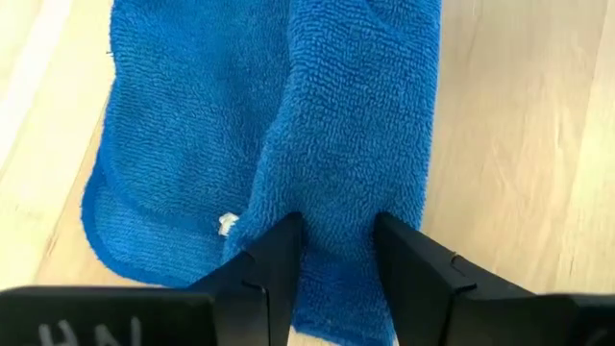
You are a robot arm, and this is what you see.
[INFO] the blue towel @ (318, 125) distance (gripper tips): 4 centimetres
